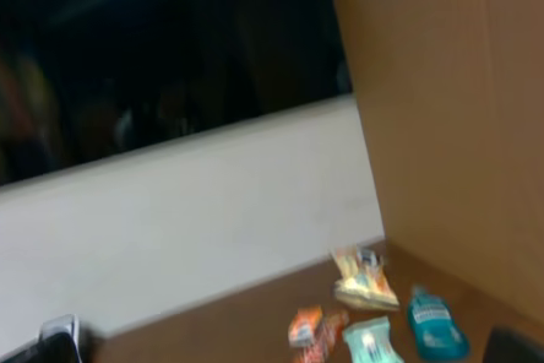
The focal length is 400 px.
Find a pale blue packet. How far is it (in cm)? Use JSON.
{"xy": [373, 350], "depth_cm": 63.4}
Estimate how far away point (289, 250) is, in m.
1.006
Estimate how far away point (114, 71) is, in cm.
83.2
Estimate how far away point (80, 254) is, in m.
0.861
